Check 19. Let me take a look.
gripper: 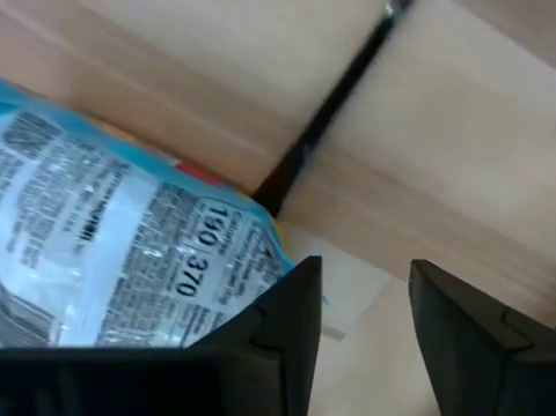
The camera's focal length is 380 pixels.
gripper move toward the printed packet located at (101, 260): 7.7 cm to the left; 0.4 cm up; 0.1 cm back.
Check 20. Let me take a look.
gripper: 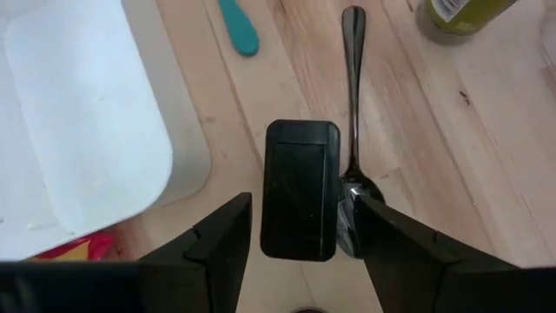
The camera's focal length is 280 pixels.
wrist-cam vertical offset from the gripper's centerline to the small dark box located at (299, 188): 0.4 cm up.
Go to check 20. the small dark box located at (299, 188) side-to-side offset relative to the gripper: 0.2 cm to the left.
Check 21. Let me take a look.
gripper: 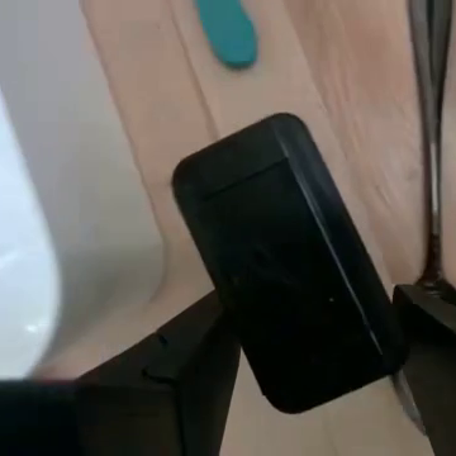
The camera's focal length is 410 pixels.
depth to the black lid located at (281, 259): 8.0 cm.
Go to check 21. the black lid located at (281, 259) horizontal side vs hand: Left.
